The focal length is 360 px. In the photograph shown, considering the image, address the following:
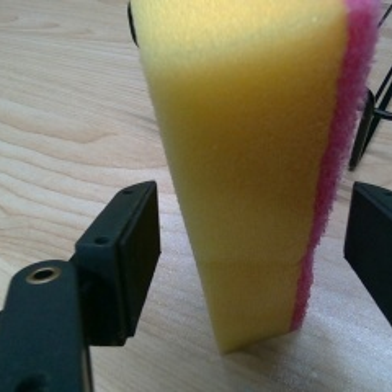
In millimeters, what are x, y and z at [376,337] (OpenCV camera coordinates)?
(62, 48, 116)

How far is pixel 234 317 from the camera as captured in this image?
0.101m

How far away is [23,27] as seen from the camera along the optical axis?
12.41 inches

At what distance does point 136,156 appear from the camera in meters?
0.191

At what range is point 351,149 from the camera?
0.153 meters

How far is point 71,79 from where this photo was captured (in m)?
0.250

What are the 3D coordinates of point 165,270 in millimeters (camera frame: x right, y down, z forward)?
(-12, 30, 145)

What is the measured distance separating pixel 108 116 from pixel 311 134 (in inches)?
7.19

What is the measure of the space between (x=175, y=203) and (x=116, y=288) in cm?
9.7

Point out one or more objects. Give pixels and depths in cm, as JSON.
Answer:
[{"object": "yellow sponge", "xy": [247, 154], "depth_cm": 5.4}]

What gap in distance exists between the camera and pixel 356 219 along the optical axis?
92 millimetres

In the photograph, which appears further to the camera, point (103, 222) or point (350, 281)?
point (350, 281)

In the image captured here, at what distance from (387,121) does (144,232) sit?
155 millimetres

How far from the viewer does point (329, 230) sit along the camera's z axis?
14.5 cm

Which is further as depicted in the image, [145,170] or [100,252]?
[145,170]

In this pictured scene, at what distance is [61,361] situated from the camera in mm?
49

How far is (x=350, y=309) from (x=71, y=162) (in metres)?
0.153

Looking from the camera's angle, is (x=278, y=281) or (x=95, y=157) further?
(x=95, y=157)
